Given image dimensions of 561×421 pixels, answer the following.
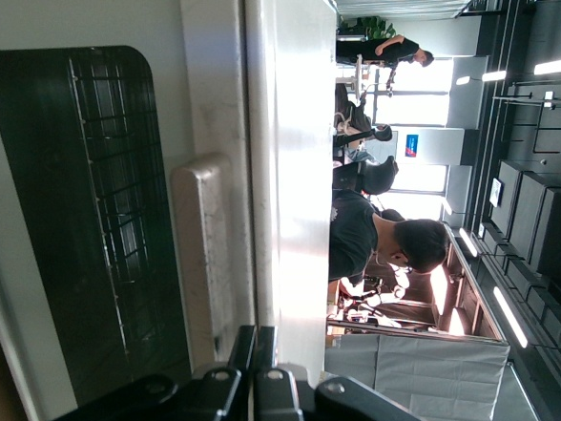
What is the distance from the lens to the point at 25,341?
0.234 metres

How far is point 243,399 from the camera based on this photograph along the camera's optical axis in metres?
0.117

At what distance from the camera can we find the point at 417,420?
3.43 inches

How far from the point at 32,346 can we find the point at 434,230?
146.3 centimetres

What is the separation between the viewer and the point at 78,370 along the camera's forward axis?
258 millimetres

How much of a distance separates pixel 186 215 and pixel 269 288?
5.3 cm

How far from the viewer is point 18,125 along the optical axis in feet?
0.669

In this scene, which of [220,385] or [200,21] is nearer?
[220,385]

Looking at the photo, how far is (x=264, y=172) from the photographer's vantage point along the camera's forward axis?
0.148 meters

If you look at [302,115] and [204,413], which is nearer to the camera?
[204,413]

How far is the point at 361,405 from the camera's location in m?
0.092

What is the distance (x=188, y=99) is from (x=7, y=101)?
0.122 m

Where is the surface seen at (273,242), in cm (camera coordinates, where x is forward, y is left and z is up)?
(16.2, 0.3, -1.4)

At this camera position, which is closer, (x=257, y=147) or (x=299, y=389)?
(x=299, y=389)

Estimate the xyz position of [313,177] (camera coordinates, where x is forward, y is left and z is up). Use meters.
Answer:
(0.258, -0.023, 0.023)

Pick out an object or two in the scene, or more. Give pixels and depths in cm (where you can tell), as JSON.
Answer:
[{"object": "dark window", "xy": [92, 222]}, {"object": "pale bar handle", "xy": [205, 256], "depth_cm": 13.8}]

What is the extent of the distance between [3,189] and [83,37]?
10.5 centimetres

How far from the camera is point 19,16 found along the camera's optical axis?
165 mm
